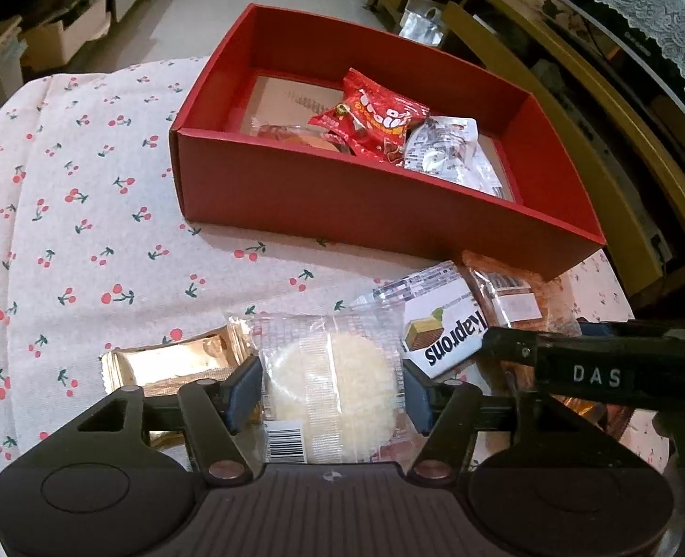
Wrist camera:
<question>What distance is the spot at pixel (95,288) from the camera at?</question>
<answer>Close to 15.6 cm.</answer>
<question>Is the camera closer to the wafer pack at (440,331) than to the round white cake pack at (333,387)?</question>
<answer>nope</answer>
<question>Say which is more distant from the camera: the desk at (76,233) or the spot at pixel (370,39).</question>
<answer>The farther one is the spot at pixel (370,39).</answer>
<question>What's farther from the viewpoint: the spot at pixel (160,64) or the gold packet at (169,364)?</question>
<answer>My answer is the spot at pixel (160,64).</answer>
